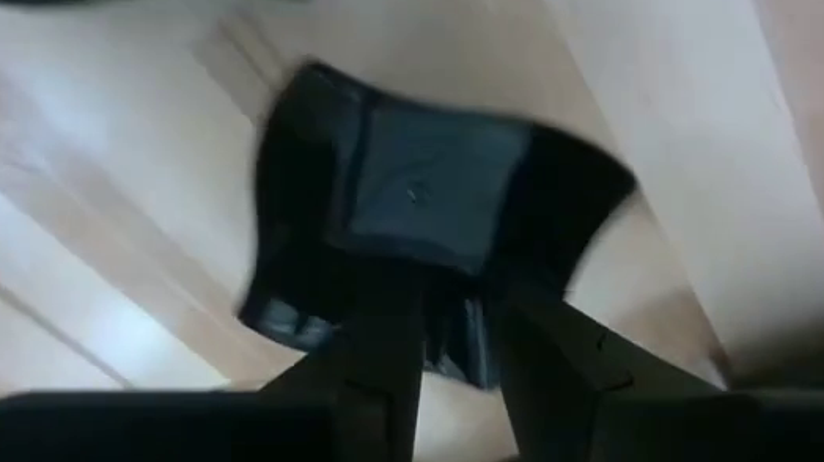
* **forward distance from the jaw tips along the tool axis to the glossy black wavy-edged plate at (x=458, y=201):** 5 centimetres
